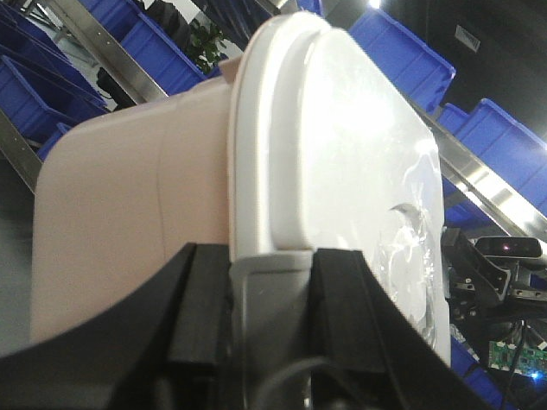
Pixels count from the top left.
For this image, is the camera closer to the spot at pixel 203,115 or not, when compared with the spot at pixel 384,333? Write 1 for yes and 0 for no. -> 0
Is it the white bin seen at 334,154 or the spot at pixel 403,211 that's farther from the camera? -> spot at pixel 403,211
10 cm: is the spot at pixel 128,142 farther than that from the camera? Write 1 for yes and 0 for no. -> 1
What depth does the camera see the spot at pixel 213,218 at? [cm] Digits only. -> 14.2
the spot at pixel 242,318 vs the spot at pixel 119,272, which is further away -> spot at pixel 119,272
